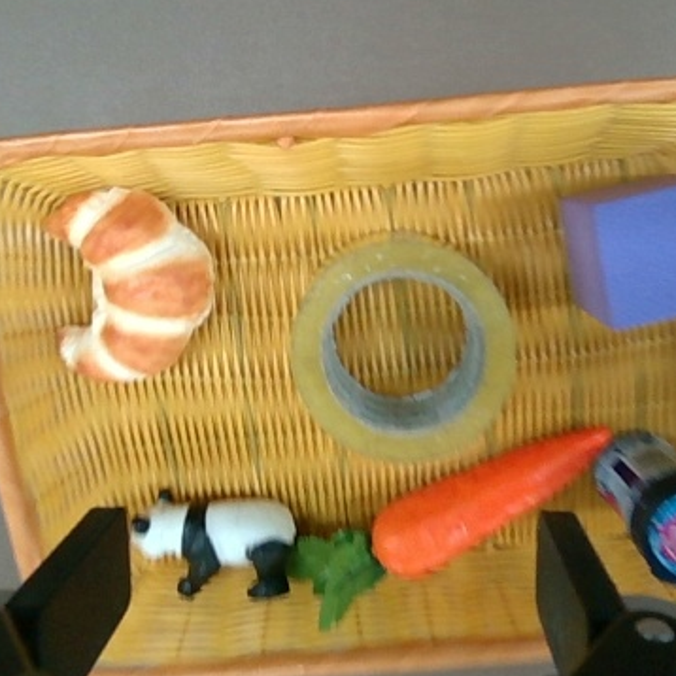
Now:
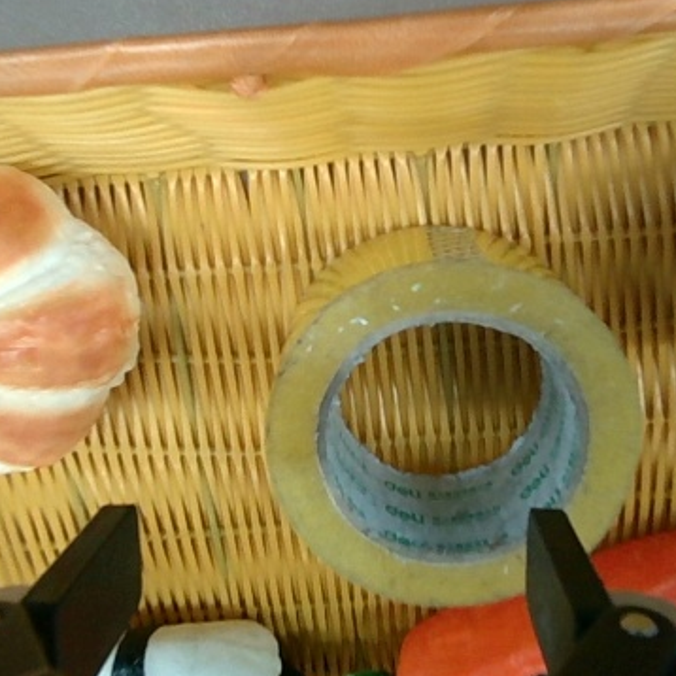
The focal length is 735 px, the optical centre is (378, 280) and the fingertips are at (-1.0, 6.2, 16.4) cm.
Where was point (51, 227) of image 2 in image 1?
[167, 225]
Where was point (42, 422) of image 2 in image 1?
[157, 340]
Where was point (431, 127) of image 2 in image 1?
[391, 169]
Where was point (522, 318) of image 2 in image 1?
[441, 276]
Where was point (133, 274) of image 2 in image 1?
[211, 257]
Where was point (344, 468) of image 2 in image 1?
[338, 379]
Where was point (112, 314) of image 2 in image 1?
[201, 276]
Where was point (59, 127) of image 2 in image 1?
[176, 166]
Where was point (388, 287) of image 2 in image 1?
[363, 256]
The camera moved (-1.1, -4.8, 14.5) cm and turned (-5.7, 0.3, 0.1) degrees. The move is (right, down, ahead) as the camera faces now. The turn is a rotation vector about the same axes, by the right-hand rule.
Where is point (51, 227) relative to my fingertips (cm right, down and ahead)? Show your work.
Same point in image 1: (167, 225)
Lens distortion: small
Corrected for the turn = (167, 225) rotated by (5.7, -0.3, -0.1) degrees = (160, 151)
Parallax in x = 160 - 51 = 109 px
Pixels from centre = 160 - 378 = -218 px
Depth = (focal length * move right - pixels from centre * move ahead) / parallax = (735 * (-1.1) - (-218) * 14.5) / 109 = (-808.5 - (-3161)) / 109 = 2352.5 / 109 = 21.6 cm
Right of the camera = (x - centre x) * depth / focal length = (51 - 378) * 21.6 / 735 = -9.6 cm
Down from the camera = (y - centre y) * depth / focal length = (227 - 280) * 21.6 / 735 = -1.6 cm
From the fingertips = (right, down, depth) - fingertips = (-9.6, -1.6, 21.6) - (-1.0, 6.2, 16.4) = (-8.6, -7.8, 5.2) cm
Is that point where the fingertips would close? no
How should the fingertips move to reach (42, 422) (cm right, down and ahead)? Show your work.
Same point in image 1: (157, 340)
Lens distortion: small
Corrected for the turn = (157, 340) rotated by (5.7, -0.3, -0.1) degrees = (154, 267)
Parallax in y = 267 - 422 = -155 px
Pixels from centre = 267 - 280 = -13 px
Depth = (focal length * move down - pixels from centre * move ahead) / parallax = (735 * (-4.8) - (-13) * 14.5) / (-155) = (-3528 - (-188.5)) / (-155) = -3339.5 / (-155) = 21.5 cm
Right of the camera = (x - centre x) * depth / focal length = (42 - 378) * 21.5 / 735 = -9.8 cm
Down from the camera = (y - centre y) * depth / focal length = (422 - 280) * 21.5 / 735 = 4.2 cm
From the fingertips = (right, down, depth) - fingertips = (-9.8, 4.2, 21.5) - (-1.0, 6.2, 16.4) = (-8.8, -2.0, 5.1) cm
Is that point where the fingertips would close? no
